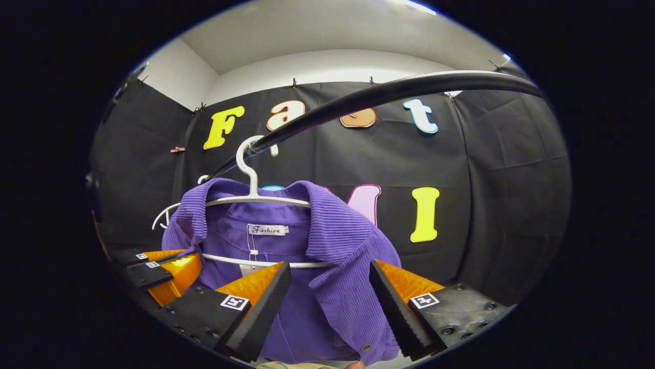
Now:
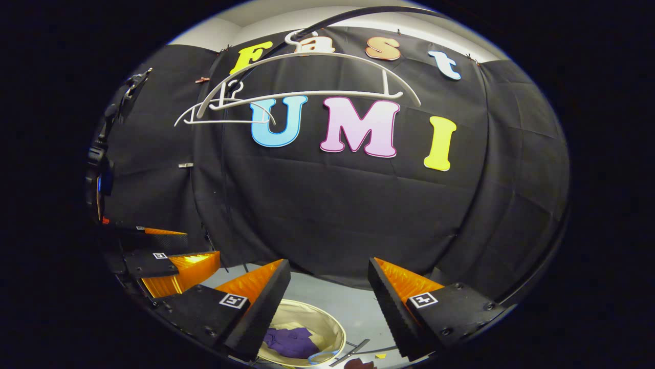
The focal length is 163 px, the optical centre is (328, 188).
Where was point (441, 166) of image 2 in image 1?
[428, 237]
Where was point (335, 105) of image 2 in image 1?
hidden
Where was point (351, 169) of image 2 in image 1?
hidden
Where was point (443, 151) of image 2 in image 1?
[428, 222]
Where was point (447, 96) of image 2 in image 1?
[426, 158]
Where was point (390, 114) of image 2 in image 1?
[371, 199]
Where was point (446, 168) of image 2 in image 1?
[433, 236]
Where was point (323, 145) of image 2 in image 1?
hidden
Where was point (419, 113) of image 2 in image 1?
[401, 189]
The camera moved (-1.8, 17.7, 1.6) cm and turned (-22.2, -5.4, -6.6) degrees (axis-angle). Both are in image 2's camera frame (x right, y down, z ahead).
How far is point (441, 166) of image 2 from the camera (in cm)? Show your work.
Match in image 1: (428, 237)
Lens distortion: too large to triangulate
Estimated depth ~ 61.4 cm
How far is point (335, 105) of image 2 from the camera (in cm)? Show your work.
Match in image 1: hidden, so can't triangulate
Estimated depth ~ 59.3 cm
